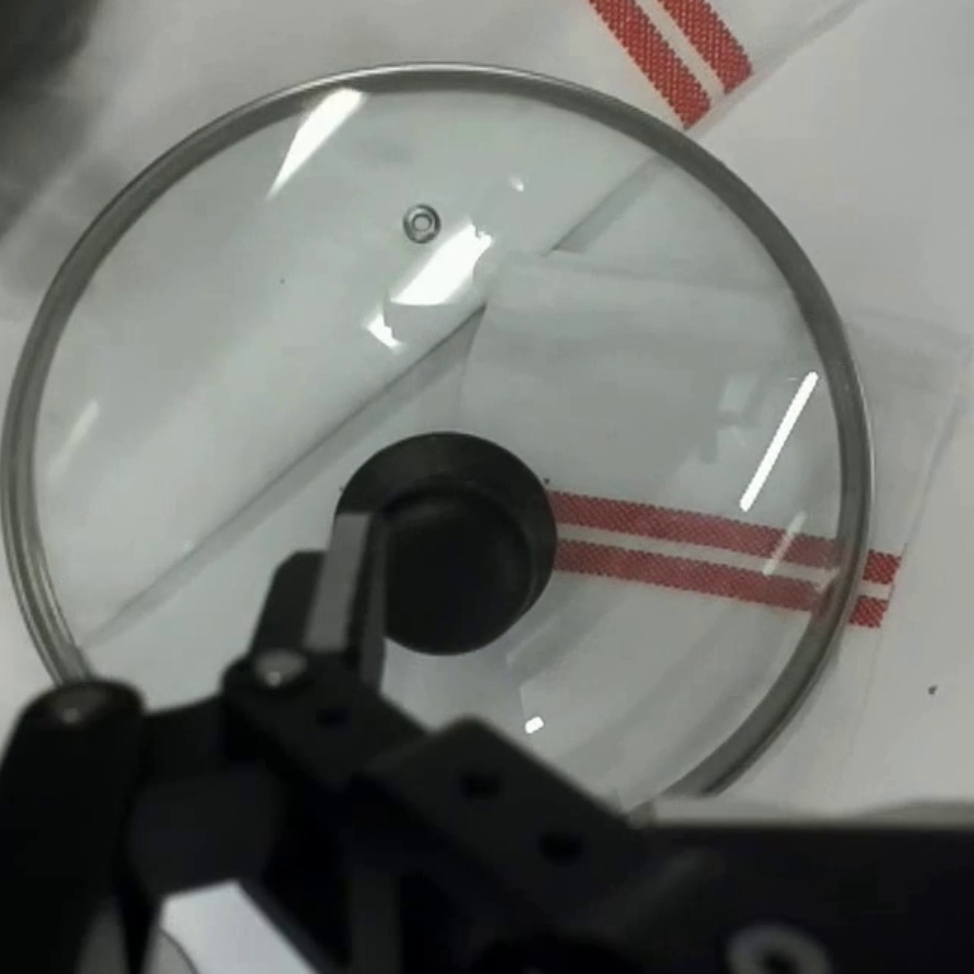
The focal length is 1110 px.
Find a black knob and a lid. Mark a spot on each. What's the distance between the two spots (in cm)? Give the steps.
Black knob: pixel (455, 496), depth ≈ 26.6 cm
Lid: pixel (435, 251), depth ≈ 31.2 cm
Gap in the image plane ≈ 6.7 cm
Depth gap = 31.2 - 26.6 = 4.6 cm
Distance = √(gap in the image plane² + depth gap²) = √(6.7² + 4.6²) = 8.1 cm
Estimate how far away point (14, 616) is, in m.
0.334
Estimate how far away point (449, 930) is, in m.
0.101
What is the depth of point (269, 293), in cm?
31.3
